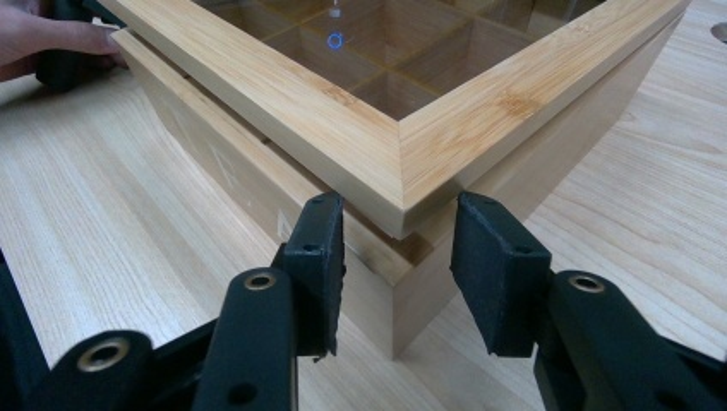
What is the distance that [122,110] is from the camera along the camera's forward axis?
0.295 metres

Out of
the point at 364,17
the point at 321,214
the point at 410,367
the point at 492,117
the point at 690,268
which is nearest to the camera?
the point at 321,214

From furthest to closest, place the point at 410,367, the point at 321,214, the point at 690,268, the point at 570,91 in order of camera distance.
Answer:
the point at 690,268 → the point at 410,367 → the point at 570,91 → the point at 321,214

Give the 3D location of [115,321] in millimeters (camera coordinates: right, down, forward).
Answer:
(-123, 58, 184)

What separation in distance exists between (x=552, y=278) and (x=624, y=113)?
25.1 cm

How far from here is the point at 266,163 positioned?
5.53 inches

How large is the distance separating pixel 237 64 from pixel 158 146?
159 millimetres

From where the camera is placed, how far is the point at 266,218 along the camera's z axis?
0.616ft

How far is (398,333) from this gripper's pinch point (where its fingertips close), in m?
0.048

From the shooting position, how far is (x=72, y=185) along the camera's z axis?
0.801 ft

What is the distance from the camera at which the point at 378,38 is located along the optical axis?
25.9 centimetres

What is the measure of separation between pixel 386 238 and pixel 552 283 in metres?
0.045

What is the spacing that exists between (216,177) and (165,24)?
0.087 m

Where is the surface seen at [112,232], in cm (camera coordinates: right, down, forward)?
(-14.8, 1.6, 21.9)

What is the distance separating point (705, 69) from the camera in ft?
0.937

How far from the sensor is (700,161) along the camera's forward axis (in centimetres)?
22.8

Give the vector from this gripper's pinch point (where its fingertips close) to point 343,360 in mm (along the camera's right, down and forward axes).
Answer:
(-17, 63, 54)

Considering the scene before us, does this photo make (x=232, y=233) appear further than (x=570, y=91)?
Yes

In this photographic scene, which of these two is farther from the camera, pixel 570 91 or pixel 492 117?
pixel 570 91

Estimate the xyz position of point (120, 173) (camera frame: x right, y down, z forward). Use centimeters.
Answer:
(-16.3, -2.1, 24.9)

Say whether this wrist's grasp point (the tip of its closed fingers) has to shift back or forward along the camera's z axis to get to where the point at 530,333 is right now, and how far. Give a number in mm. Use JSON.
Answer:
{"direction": "back", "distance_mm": 35}

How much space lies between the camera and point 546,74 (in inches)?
5.19

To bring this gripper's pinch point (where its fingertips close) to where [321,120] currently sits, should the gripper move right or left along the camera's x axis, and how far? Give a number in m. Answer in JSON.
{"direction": "left", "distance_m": 0.021}

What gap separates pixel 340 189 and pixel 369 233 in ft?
0.052

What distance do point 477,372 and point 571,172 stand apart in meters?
0.140

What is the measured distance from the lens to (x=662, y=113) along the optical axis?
257 mm

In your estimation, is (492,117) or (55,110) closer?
(492,117)
